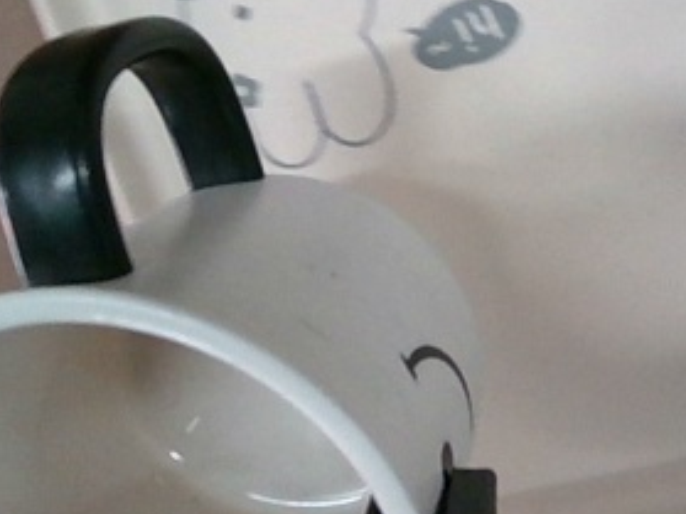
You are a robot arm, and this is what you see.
What's the range from the camera to the point at (249, 180)? Answer: 17.7 cm.
What depth does the camera see the cup located at (279, 328) at? Answer: 13.3 cm.
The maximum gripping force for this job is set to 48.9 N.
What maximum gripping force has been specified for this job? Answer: 48.9 N
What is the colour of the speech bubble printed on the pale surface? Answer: Grey
which is nearer, the point at (532, 495) or the point at (161, 269) Answer: The point at (161, 269).
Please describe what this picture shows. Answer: The picture is a close view of a white cup with a black handle, set against a pale surface printed with a grey line drawing and a speech bubble.
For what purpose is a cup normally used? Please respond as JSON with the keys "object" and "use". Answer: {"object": "cup", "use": "holding beverages for drinking"}
